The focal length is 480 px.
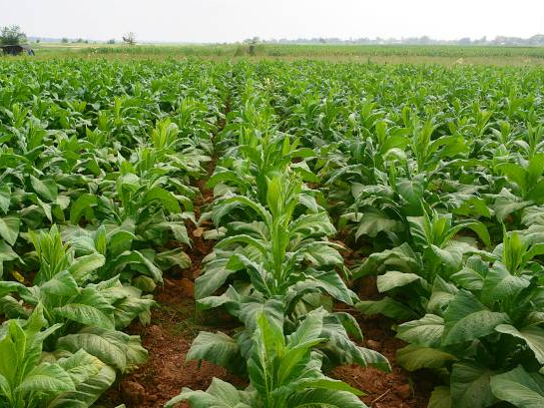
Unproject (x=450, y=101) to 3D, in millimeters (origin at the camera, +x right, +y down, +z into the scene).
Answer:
(4576, -2634, 12450)

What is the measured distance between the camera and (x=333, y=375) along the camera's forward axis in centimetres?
323

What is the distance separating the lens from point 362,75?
17876 mm

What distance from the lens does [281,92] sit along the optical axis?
14.7 metres

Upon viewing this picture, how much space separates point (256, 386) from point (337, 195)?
158 inches

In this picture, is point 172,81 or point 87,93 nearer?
point 87,93

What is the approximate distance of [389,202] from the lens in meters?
4.40

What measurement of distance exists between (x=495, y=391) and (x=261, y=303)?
1.31m

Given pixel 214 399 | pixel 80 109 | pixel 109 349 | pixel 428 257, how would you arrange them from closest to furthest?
pixel 214 399, pixel 109 349, pixel 428 257, pixel 80 109

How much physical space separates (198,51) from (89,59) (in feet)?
53.9

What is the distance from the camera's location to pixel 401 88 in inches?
504

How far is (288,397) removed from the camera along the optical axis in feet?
7.53

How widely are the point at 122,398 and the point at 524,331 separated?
7.80 feet

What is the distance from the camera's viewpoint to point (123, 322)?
3198 millimetres

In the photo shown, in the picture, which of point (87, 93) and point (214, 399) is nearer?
point (214, 399)

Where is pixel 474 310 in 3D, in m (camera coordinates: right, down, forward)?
(1.13, 0.60, 2.72)

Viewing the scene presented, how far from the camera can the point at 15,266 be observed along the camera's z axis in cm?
439

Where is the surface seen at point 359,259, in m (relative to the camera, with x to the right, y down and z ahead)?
(0.89, 0.56, 4.90)

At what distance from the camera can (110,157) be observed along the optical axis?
240 inches

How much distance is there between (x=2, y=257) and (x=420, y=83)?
13.2 metres

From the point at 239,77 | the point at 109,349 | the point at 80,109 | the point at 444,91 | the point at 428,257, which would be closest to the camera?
the point at 109,349

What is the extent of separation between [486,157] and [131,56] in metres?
39.7
